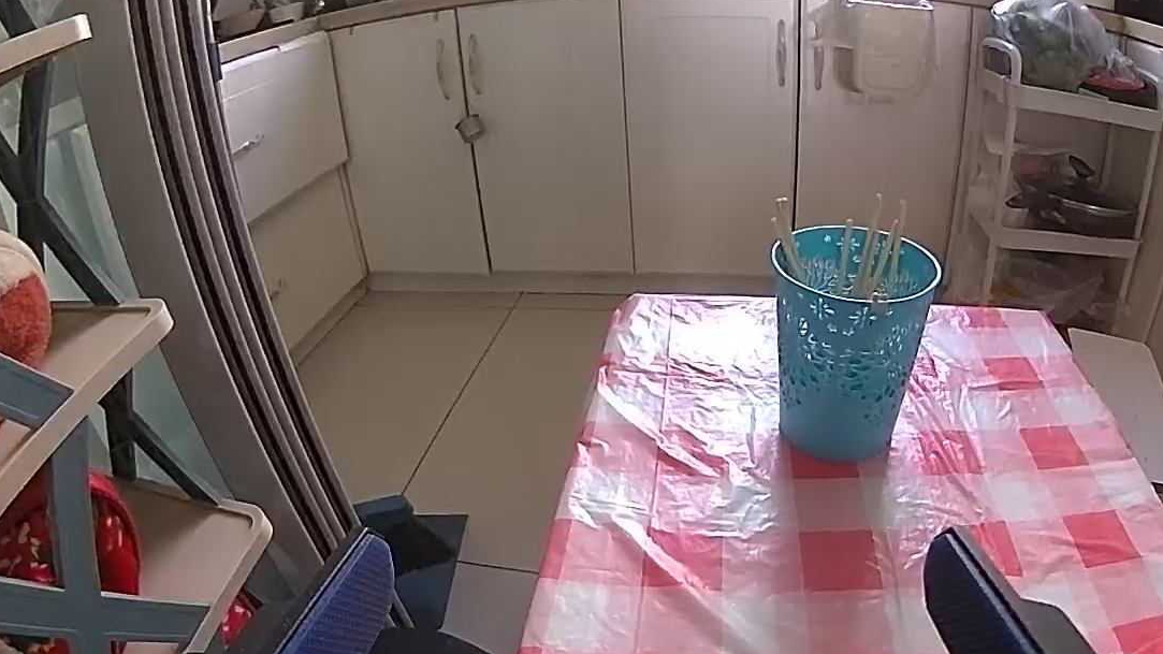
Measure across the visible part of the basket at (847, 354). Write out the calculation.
True size ~ 10.8 cm
Edges: (777, 333), (915, 359)
Apparent size = sqrt((915 - 777)**2 + (359 - 333)**2) = 140 px
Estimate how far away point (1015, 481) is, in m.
0.48
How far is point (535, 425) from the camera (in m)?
1.25
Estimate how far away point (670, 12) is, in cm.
123.8
